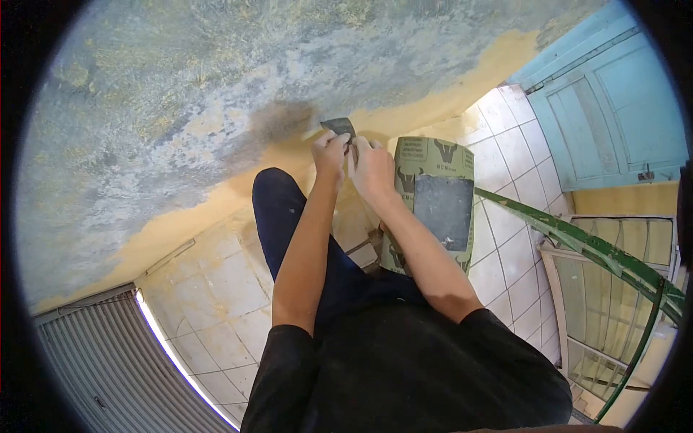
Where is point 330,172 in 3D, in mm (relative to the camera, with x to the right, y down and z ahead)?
(-46, -83, 403)

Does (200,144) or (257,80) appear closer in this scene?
(257,80)

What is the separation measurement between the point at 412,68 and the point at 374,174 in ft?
0.89

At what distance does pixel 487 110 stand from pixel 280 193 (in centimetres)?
134.0

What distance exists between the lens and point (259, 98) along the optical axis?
296mm

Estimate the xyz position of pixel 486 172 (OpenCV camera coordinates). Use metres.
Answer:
(0.739, -0.249, 1.079)

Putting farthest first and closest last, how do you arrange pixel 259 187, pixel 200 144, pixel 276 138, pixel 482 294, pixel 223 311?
pixel 482 294 → pixel 223 311 → pixel 276 138 → pixel 259 187 → pixel 200 144

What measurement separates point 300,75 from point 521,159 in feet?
4.70

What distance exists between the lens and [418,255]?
37.4 cm

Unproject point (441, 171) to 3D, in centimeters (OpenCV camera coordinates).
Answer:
(15.9, -8.4, 38.6)

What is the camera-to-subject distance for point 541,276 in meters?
1.13

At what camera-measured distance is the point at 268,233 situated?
1.339 ft

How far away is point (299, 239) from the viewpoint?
0.36 meters

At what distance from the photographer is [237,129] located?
348 mm

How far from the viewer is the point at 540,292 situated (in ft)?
3.73

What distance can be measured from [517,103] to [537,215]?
1128 mm

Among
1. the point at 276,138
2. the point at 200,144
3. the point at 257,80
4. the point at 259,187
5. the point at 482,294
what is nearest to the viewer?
the point at 257,80

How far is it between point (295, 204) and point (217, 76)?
26.3 centimetres

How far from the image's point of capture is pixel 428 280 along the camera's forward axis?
36.5 cm

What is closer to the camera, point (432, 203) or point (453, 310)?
point (453, 310)

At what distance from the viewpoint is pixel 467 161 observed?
405 mm

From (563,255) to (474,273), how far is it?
66.8 cm

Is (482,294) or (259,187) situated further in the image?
(482,294)
